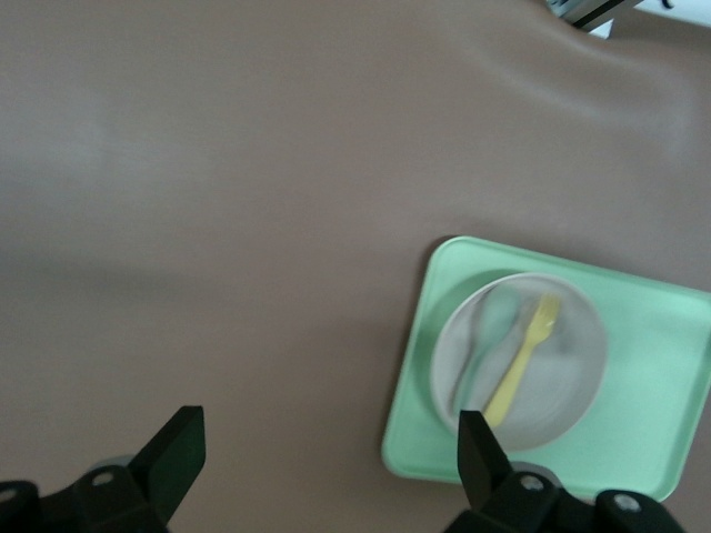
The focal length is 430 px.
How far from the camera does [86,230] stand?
38.6 cm

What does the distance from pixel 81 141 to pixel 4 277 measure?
13.9cm

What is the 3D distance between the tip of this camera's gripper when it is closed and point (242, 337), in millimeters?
278

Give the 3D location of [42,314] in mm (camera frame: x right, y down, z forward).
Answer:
(-289, 40, 390)

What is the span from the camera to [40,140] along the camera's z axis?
0.371 metres

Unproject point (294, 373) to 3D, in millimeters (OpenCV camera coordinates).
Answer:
(-65, 104, 436)

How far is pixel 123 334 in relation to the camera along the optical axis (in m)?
0.404

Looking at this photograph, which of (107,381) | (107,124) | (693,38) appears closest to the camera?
(107,124)

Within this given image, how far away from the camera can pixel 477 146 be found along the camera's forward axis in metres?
0.434

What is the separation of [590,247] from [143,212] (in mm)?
458

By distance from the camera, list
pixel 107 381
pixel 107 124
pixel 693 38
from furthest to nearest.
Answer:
pixel 693 38 > pixel 107 381 > pixel 107 124

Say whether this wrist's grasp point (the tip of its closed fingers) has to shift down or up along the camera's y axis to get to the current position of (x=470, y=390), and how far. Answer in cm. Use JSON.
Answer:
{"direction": "down", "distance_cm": 6.2}

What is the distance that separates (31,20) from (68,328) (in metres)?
0.265

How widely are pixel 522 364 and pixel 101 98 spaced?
0.478 m

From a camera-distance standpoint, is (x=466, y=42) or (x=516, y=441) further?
(x=516, y=441)

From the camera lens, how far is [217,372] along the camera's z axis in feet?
1.389

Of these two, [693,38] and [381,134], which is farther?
[693,38]

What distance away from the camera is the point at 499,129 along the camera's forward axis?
1.427ft

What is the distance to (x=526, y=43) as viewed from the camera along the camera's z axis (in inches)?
16.81

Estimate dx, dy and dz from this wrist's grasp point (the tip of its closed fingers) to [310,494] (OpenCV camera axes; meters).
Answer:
(-0.041, 0.176, 0.292)

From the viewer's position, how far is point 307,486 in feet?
1.492

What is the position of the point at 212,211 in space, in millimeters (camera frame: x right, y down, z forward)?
(-137, -56, 402)

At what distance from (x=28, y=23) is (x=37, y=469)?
401 millimetres

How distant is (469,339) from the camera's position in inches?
17.52

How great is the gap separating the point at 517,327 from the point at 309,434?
0.245 m

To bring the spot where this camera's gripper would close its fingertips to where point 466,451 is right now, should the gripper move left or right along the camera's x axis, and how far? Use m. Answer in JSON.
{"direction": "right", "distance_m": 0.045}

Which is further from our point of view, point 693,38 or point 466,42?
point 693,38
